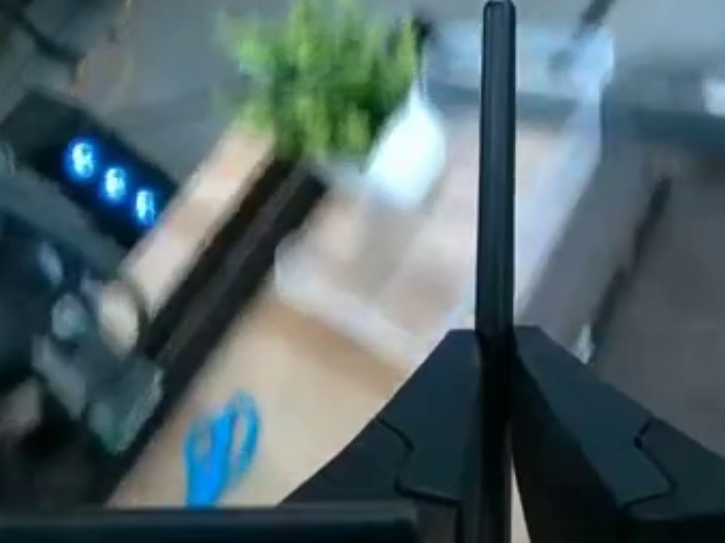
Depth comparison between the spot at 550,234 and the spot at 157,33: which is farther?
The spot at 157,33.
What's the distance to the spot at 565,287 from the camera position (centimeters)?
34.5cm.
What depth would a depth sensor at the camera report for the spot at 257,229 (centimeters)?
56.4cm.
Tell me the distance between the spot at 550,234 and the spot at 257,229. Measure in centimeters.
29.0cm.
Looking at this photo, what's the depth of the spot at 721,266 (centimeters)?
33.9cm.
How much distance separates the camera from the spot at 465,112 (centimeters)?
47.0cm.
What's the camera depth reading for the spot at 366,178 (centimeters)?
45.2cm.
